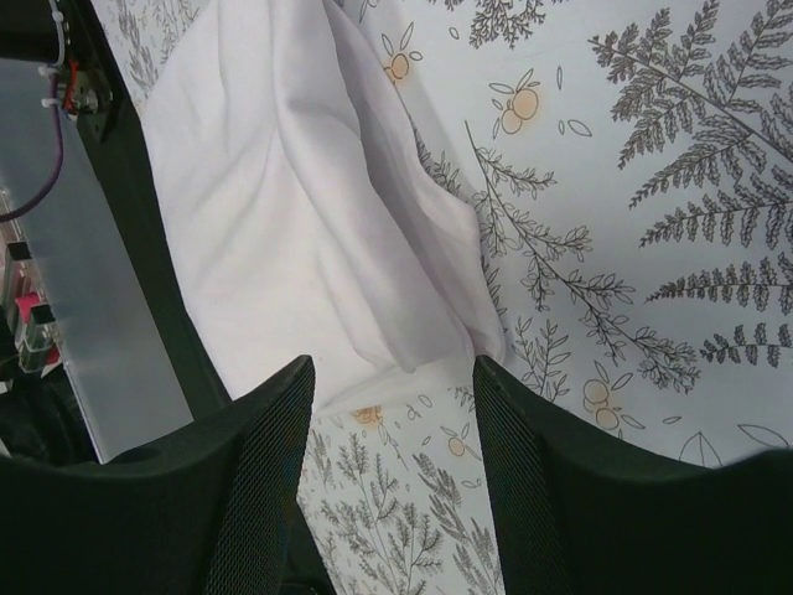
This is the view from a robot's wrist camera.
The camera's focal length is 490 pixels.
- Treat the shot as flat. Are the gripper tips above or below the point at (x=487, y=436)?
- above
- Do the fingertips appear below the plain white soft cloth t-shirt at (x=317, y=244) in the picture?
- yes
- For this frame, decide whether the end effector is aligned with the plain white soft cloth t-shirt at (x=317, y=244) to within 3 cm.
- no
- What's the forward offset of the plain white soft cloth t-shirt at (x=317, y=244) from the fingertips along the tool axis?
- 8.5 cm
